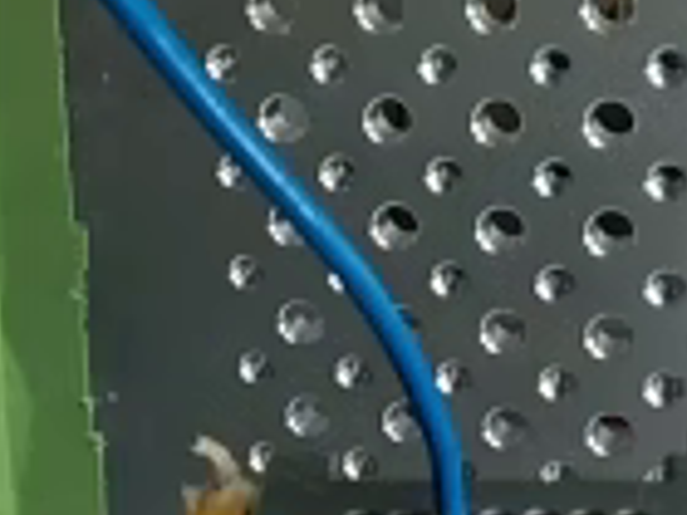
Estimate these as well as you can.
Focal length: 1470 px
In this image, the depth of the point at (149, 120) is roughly 11.1 inches.
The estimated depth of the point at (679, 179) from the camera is 10.2 inches.
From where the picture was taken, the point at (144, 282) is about 11.5 inches away.
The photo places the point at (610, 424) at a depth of 10.9 inches.
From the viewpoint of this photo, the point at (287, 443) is 11.6 inches away.
